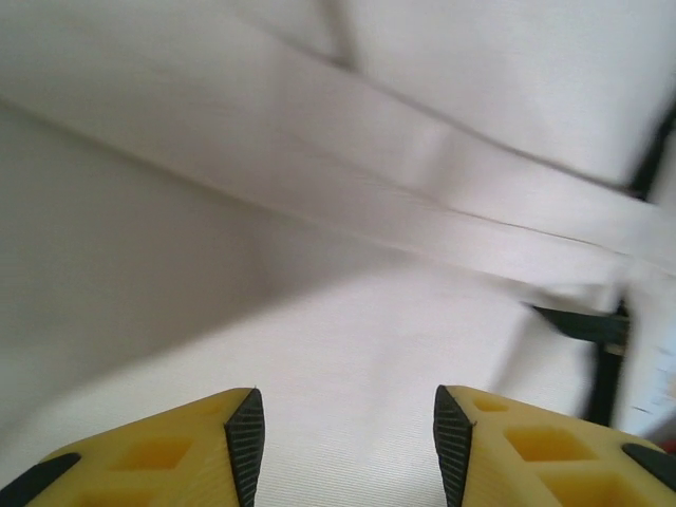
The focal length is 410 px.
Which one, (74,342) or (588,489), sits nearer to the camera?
(588,489)

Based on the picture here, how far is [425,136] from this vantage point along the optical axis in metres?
0.12

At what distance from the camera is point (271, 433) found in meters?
0.12

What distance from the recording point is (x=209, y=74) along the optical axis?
0.309 ft

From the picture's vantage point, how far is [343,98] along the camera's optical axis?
0.344ft

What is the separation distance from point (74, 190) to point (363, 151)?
0.07 metres

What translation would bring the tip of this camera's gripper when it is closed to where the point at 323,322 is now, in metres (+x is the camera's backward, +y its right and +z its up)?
(-0.028, -0.007, 0.014)

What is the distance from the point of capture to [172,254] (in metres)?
0.10

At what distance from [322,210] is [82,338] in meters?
0.07

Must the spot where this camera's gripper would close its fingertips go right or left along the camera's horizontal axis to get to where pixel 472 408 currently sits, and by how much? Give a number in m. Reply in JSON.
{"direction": "right", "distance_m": 0.023}

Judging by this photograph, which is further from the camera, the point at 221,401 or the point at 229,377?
the point at 229,377

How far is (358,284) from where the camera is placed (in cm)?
12.4

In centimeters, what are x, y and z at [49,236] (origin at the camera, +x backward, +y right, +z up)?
(-9.0, -6.5, 0.4)

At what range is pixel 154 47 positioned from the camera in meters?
0.09

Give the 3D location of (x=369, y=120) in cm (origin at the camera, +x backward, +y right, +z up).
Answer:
(-10.9, 0.7, 3.5)

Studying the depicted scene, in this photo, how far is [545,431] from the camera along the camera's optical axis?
0.07 m

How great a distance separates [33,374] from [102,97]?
6.5cm

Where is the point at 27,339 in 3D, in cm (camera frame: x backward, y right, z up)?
(-9.2, -7.1, -1.9)

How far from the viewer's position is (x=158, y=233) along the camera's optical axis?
9.9 cm

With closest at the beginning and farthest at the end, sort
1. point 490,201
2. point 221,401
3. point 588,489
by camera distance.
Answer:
1. point 588,489
2. point 221,401
3. point 490,201

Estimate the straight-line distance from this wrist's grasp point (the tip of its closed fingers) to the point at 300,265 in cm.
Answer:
4.0

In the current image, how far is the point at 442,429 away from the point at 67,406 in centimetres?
8.8

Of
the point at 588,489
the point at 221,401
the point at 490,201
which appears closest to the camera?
the point at 588,489

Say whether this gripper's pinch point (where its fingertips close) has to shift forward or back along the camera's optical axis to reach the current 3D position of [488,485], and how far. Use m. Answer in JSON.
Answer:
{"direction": "back", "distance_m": 0.031}

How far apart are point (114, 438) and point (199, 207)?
5.5 centimetres

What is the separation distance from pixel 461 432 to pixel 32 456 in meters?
0.10

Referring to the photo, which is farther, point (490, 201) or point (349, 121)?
point (490, 201)
